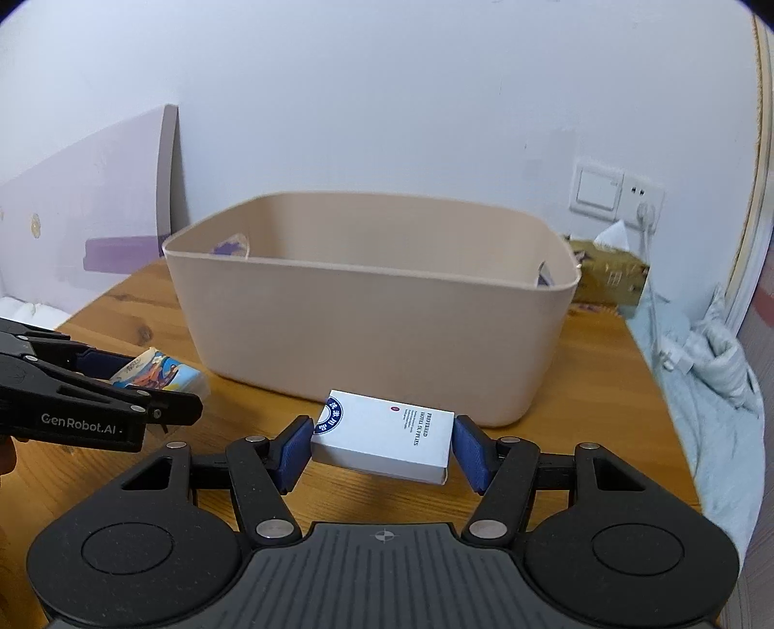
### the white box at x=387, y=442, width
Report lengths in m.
0.029

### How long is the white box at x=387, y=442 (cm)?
5.2

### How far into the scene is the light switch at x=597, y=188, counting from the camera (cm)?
47.9

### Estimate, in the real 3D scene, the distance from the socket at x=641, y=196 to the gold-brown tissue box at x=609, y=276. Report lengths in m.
0.226

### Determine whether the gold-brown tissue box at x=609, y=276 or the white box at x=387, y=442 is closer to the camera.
white box

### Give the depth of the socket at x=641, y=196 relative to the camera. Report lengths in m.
0.457

